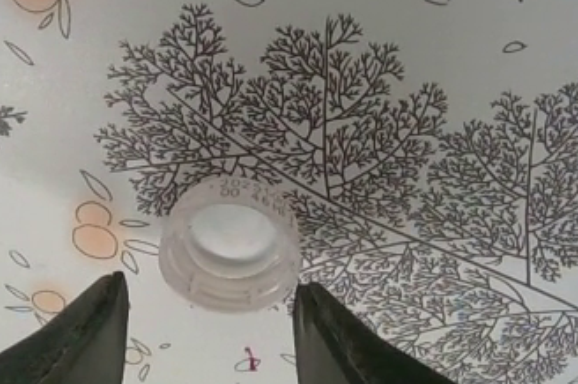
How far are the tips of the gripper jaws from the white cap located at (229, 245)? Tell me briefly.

Distance is 0.5 inches.

